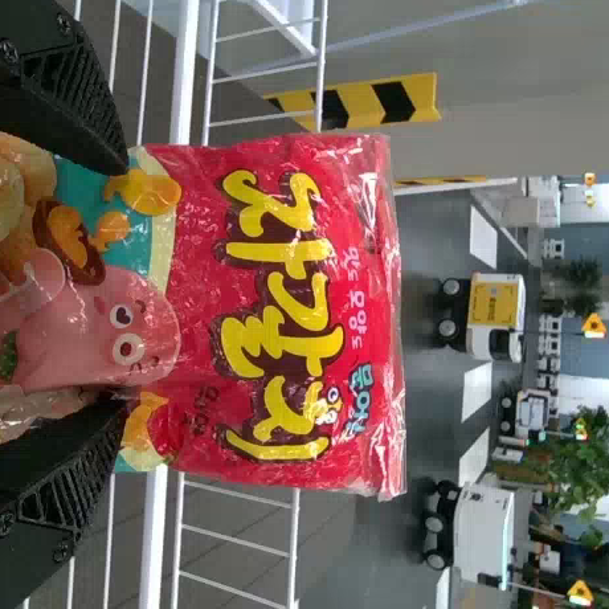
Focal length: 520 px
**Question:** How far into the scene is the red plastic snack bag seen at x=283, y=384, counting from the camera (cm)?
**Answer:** 18.3 cm

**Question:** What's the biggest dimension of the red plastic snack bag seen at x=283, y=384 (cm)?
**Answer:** 12.9 cm

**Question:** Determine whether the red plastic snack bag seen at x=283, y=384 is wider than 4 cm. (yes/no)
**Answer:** Yes

